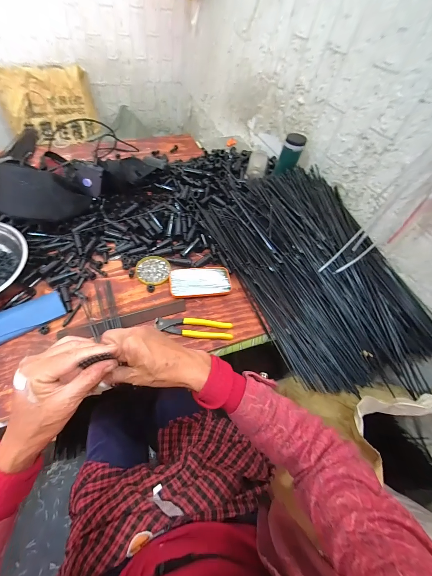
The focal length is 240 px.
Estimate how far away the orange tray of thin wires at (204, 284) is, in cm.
58.7
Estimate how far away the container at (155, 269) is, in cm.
60.5
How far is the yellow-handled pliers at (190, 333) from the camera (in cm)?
52.0
